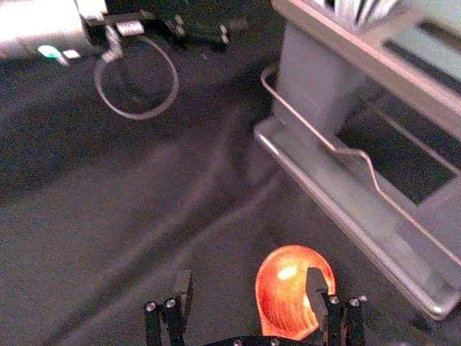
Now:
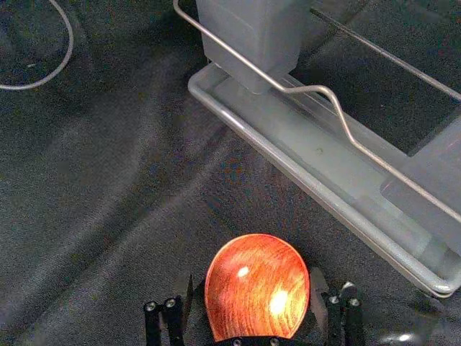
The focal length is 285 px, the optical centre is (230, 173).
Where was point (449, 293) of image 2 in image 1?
[441, 314]
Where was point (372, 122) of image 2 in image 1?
[393, 178]
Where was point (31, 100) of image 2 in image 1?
[135, 124]
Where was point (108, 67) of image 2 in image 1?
[193, 108]
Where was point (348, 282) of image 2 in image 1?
[363, 296]
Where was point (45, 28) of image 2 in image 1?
[148, 73]
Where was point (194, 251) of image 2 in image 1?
[248, 254]
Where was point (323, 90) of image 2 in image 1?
[362, 155]
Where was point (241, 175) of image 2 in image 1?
[288, 203]
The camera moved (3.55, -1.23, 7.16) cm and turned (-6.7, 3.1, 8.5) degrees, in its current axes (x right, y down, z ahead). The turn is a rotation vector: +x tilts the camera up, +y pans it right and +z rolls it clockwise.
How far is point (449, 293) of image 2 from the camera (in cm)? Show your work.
In image 1: (441, 314)
Lens distortion: small
Corrected for the turn = (441, 314) rotated by (6.7, -3.1, -8.5) degrees = (424, 242)
Parallax in y = 242 - 293 = -51 px
Pixels from centre = 242 - 173 = 69 px
Depth = (focal length · move down - pixels from centre · move ahead) / parallax = (285 · (-1.23) - 69 · 7.16) / (-51) = (-350.55 - 494.04) / (-51) = -844.59 / (-51) = 16.6 cm
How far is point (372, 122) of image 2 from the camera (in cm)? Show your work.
In image 1: (393, 178)
Lens distortion: small
Corrected for the turn = (393, 178) rotated by (6.7, -3.1, -8.5) degrees = (371, 122)
Parallax in x = 371 - 372 = -1 px, too small to triangulate
Estimated depth ≈ 24.4 cm
